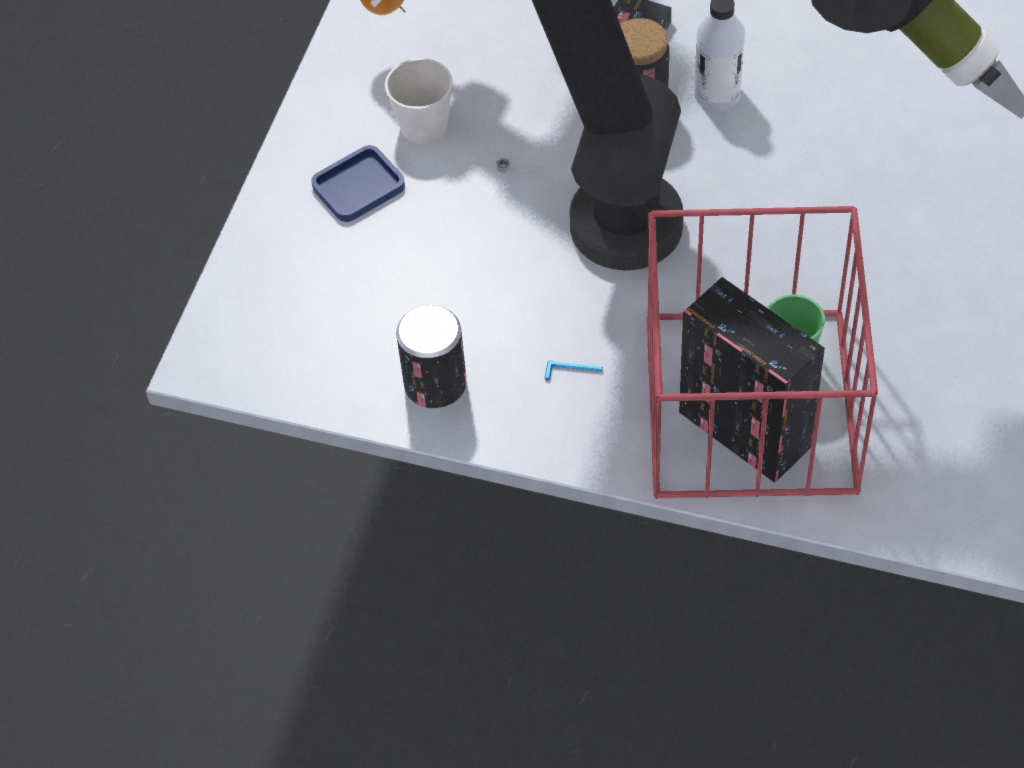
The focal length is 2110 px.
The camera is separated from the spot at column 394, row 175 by 2.6 m.
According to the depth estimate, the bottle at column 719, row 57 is 2.6 m from the camera.
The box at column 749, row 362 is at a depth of 2.2 m.
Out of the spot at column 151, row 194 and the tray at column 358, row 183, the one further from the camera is the spot at column 151, row 194.
